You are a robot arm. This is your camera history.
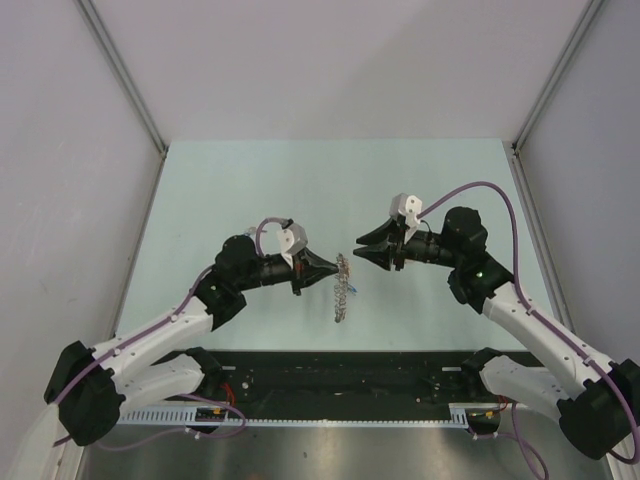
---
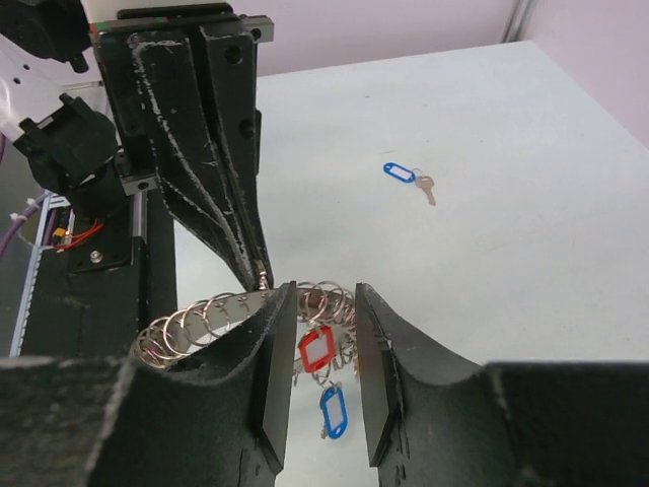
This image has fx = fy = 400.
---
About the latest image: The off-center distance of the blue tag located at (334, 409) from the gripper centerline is 0.6 centimetres right.
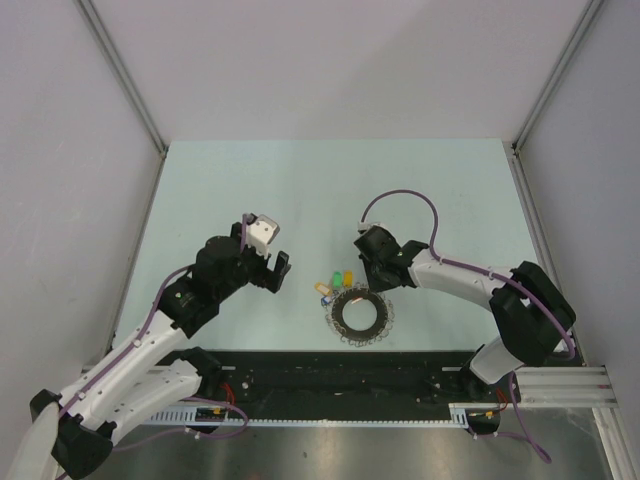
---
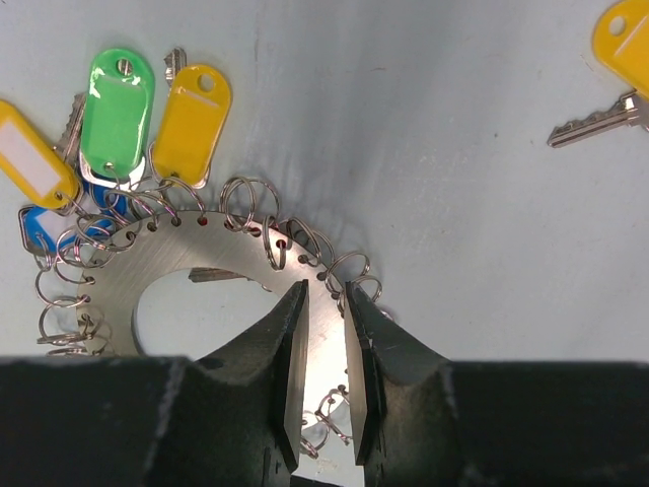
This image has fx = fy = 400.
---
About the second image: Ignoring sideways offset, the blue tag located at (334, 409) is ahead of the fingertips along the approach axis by 3.4 centimetres.
